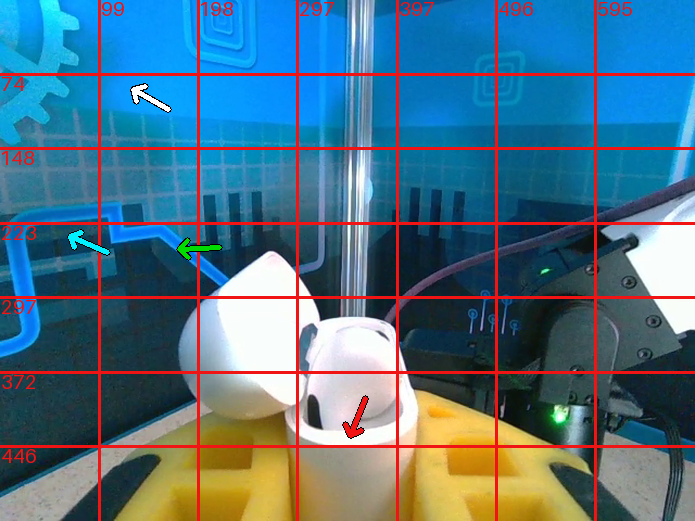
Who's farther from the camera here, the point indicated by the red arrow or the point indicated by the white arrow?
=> The point indicated by the white arrow is the farther one.
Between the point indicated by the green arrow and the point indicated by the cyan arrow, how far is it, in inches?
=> Roughly 5.4 in.
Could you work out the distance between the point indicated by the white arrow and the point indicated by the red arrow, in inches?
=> roughly 22.3 in
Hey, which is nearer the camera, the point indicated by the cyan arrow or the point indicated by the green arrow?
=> It looks like the point indicated by the cyan arrow is nearer.
